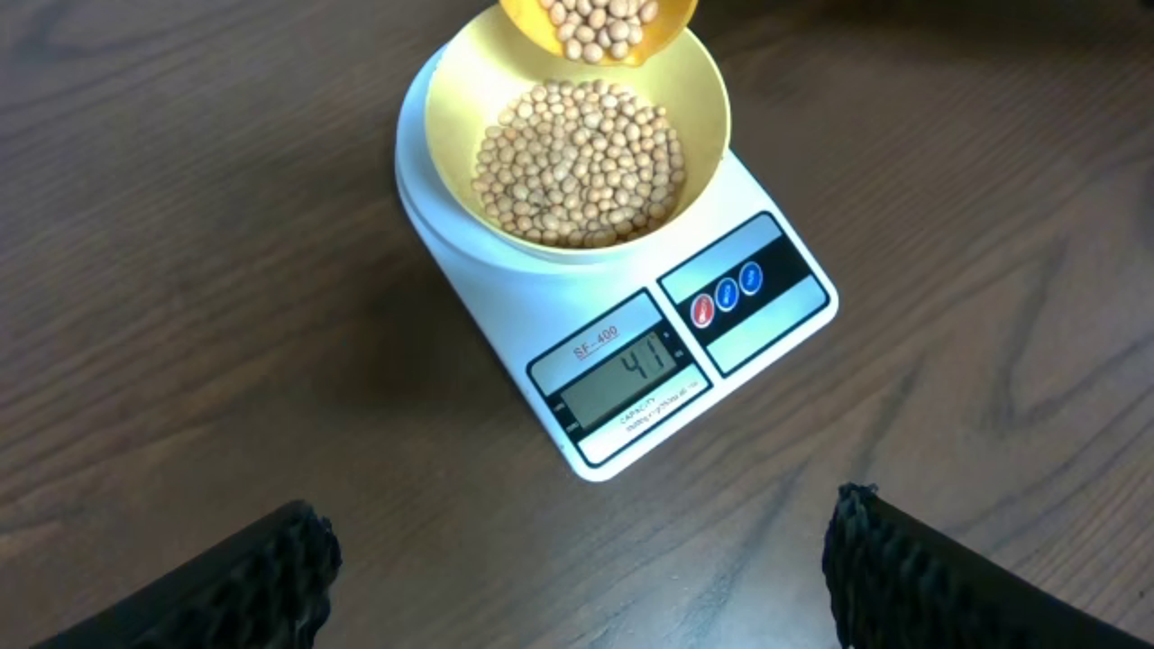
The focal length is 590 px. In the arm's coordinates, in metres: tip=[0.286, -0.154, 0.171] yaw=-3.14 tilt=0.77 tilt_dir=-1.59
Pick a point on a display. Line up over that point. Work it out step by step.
Display: at (622, 377)
Spot straight below the gripper: (567, 521)
Error right in the picture ≈ 0.023 m
Error up in the picture ≈ 0.063 m
Picture right, in the arm's axes = (cos(yaw), sin(yaw)) = (cos(-3.14), sin(-3.14)) = (-1.000, -0.002)
Picture up, in the arm's axes = (-sin(yaw), cos(yaw)) = (0.002, -1.000)
Move = error right · picture right + error up · picture up = 0.023 · (-1.000, -0.002) + 0.063 · (0.002, -1.000) = (-0.023, -0.063) m
Goal = tip + move = (0.286, -0.154) + (-0.023, -0.063) = (0.263, -0.217) m
Length of the move = √((-0.023)² + (-0.063)²) = 0.067 m
Lined up to begin with (within 0.02 m)? 0.067 ≥ 0.02, so no
